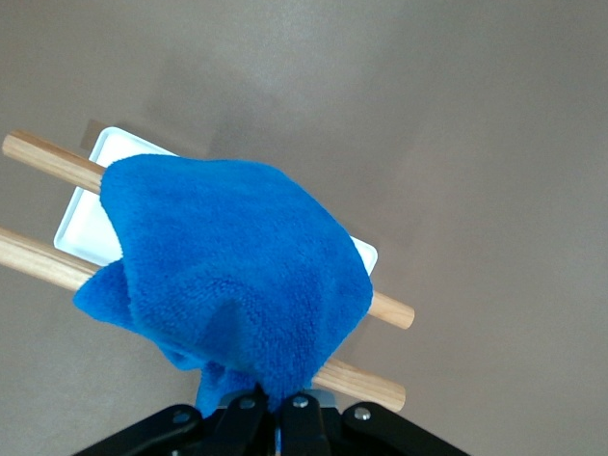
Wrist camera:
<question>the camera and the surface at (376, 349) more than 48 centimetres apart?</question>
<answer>no</answer>
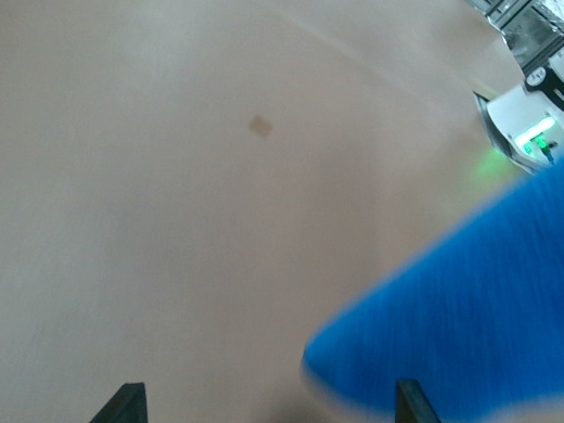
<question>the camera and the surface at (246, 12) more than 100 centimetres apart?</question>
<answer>no</answer>
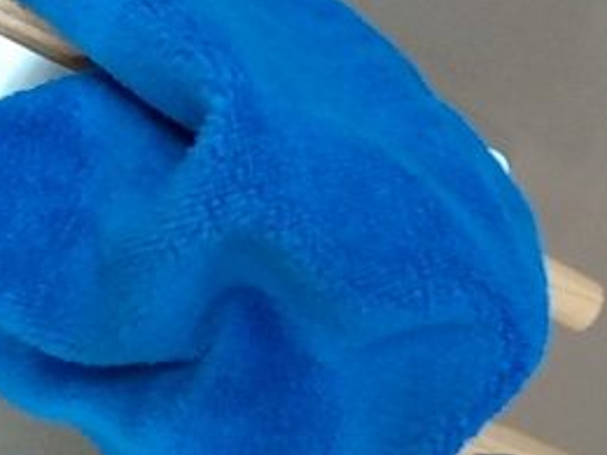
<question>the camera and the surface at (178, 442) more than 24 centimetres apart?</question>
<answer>no</answer>
